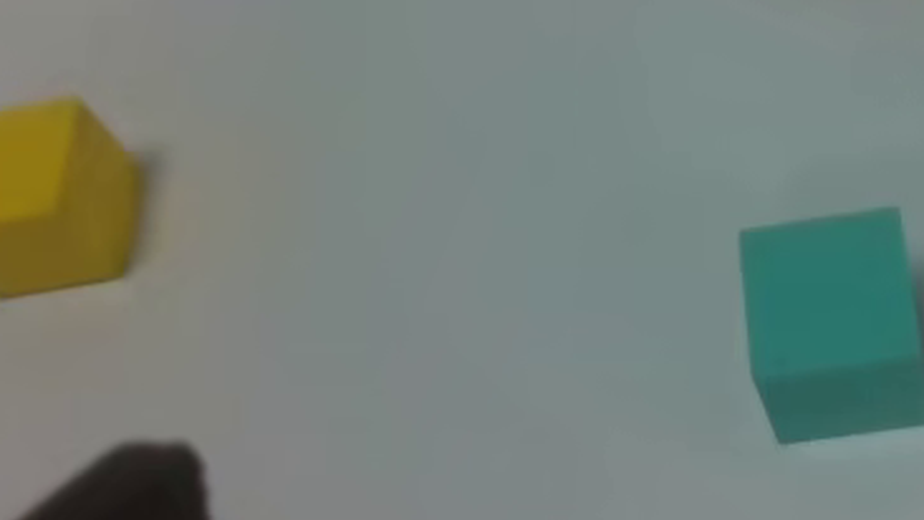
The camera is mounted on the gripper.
Rejecting the object shown lower in the frame, which of the teal cube located at [831, 314] or the yellow cube located at [36, 200] would be chosen? Answer in JSON.
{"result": "the yellow cube"}
In the image, which direction should the teal cube located at [831, 314] be nudged to increase its distance from the yellow cube located at [36, 200], right or left? Answer in JSON.
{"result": "right"}
If you removed whichever of the yellow cube located at [36, 200] or the teal cube located at [831, 314] is further left in the image, which would remain? Answer in JSON.
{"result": "the teal cube"}
